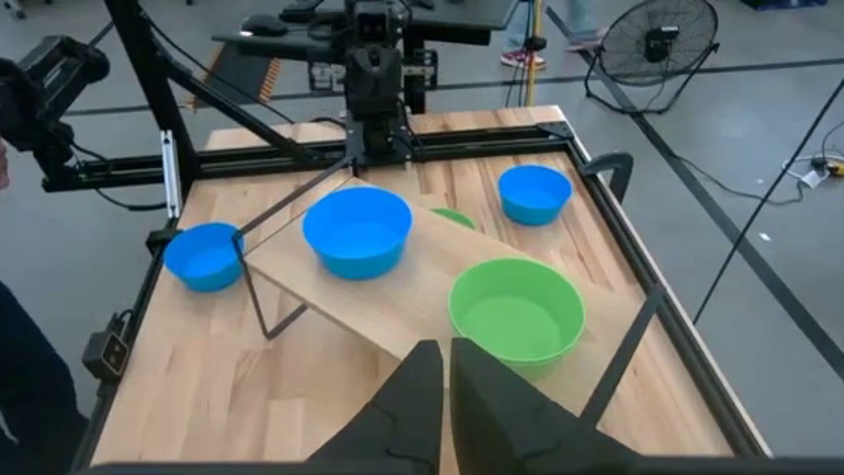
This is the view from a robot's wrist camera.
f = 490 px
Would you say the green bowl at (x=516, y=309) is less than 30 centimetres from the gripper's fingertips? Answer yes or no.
No
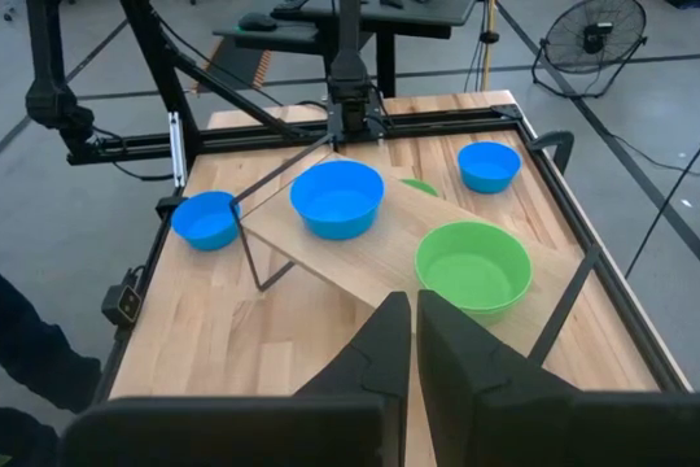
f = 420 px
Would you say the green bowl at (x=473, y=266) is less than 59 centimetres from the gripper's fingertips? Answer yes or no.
Yes
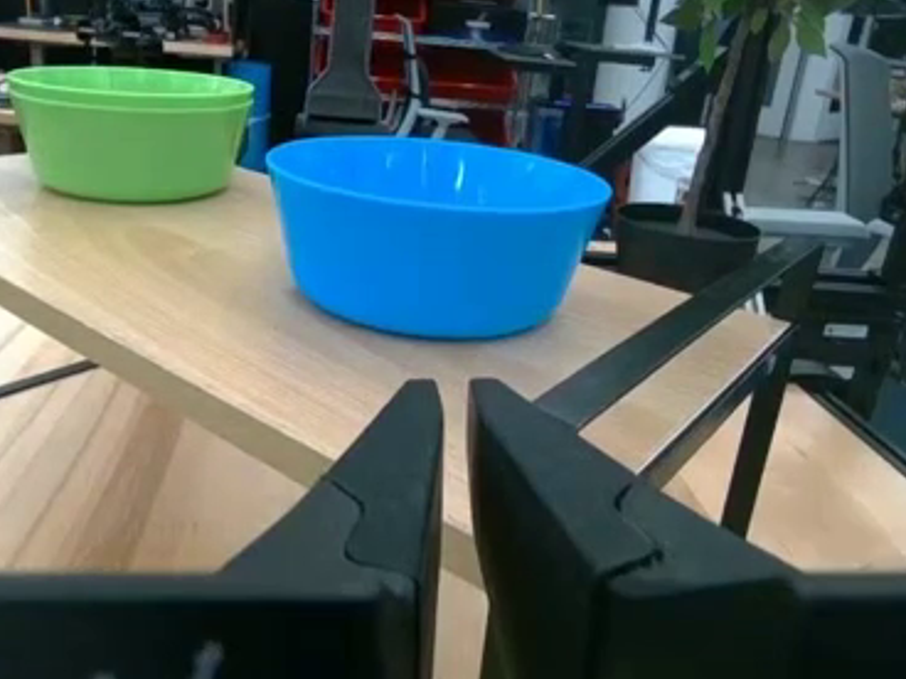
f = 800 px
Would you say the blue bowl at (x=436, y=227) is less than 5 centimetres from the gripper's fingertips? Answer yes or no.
No
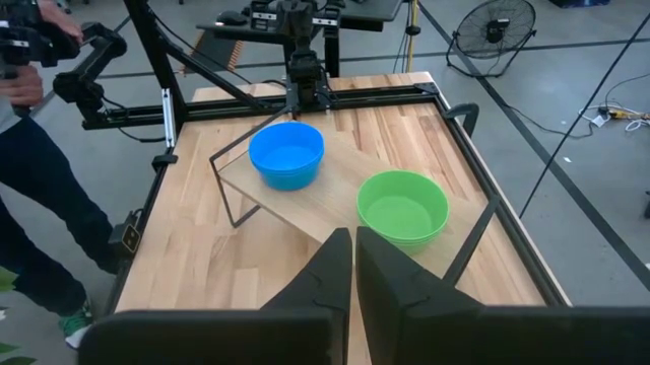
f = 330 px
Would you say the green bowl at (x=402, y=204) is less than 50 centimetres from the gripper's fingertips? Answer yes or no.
Yes
